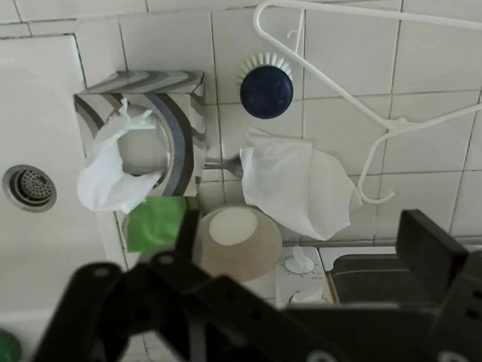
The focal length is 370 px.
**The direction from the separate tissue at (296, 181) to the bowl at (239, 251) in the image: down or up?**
down

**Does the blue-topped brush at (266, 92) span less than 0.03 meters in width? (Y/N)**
N

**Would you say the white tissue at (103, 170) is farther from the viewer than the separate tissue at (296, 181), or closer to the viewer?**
closer

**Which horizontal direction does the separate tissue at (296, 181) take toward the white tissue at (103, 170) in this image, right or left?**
left

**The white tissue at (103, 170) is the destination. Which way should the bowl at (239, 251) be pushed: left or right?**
left

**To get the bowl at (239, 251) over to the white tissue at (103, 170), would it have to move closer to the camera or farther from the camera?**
closer

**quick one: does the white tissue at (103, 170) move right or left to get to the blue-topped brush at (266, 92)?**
right

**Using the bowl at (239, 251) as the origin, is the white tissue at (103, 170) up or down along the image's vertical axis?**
up

